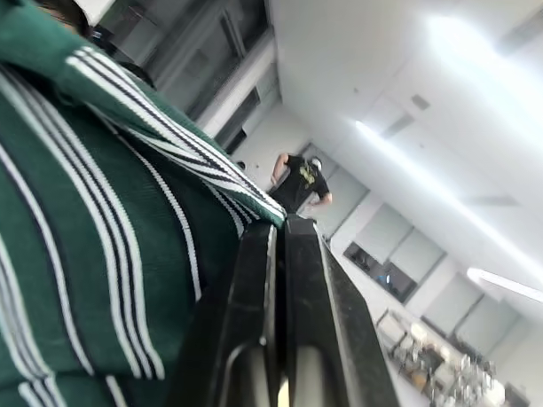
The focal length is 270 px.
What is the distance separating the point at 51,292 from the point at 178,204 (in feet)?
0.183

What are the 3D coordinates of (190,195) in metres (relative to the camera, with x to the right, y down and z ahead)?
(-0.028, -0.003, 0.093)

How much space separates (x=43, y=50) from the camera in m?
0.082

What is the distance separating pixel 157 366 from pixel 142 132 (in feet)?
0.253

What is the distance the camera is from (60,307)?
95 mm

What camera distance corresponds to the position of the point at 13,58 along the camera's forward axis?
0.268ft

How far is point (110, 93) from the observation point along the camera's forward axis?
8.1cm

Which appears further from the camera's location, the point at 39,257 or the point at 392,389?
the point at 39,257

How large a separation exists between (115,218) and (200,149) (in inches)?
1.50

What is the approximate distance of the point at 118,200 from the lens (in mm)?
91

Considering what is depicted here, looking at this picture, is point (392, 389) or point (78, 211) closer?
point (392, 389)

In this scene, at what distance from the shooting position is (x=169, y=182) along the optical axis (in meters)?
0.092

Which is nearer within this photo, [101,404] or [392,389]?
[392,389]

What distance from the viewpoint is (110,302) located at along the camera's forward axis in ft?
0.309

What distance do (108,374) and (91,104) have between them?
9.3 cm

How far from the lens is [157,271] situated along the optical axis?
91 mm

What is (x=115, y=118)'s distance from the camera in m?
0.083

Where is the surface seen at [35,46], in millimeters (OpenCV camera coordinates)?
(-70, -47, 81)

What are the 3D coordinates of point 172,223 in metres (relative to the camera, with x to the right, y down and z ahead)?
(-0.034, 0.007, 0.091)

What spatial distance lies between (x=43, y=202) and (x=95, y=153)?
25 mm

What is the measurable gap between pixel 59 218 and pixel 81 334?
0.043 m
